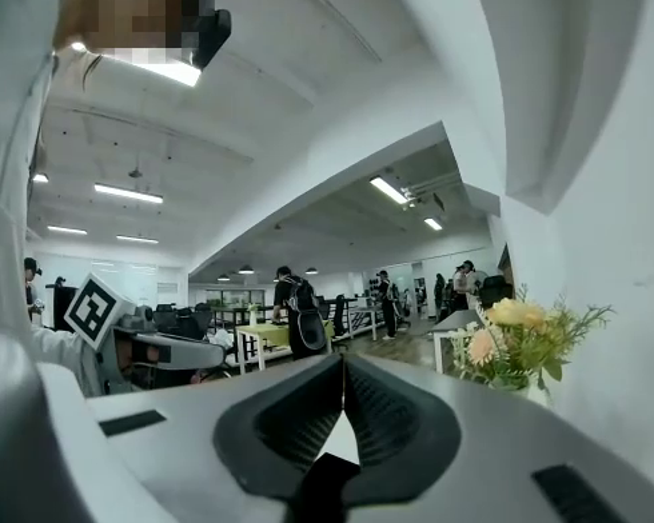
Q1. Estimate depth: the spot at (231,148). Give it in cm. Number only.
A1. 274.4

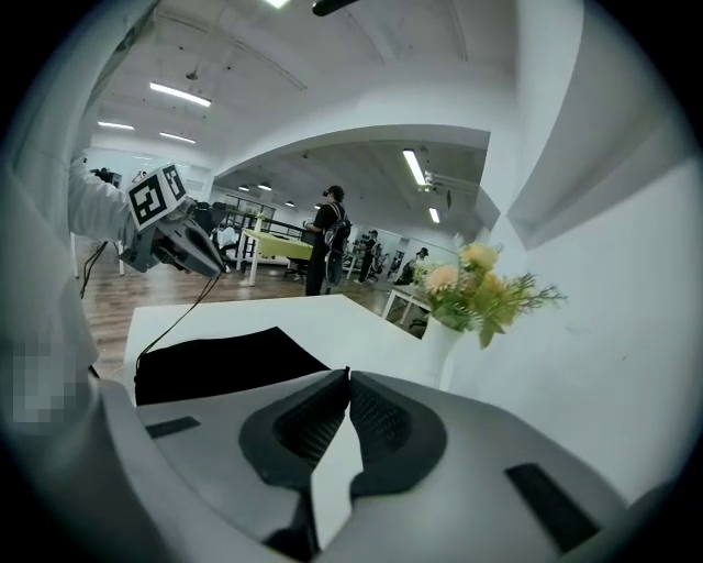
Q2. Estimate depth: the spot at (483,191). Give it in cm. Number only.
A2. 71.0

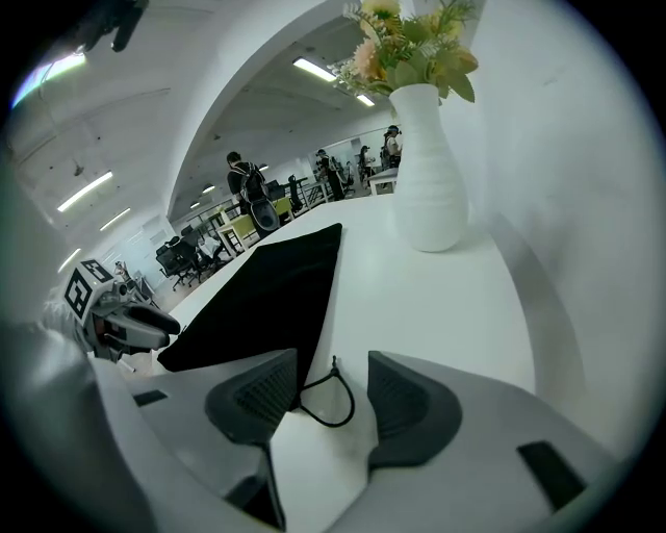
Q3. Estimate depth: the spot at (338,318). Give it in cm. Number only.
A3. 15.6

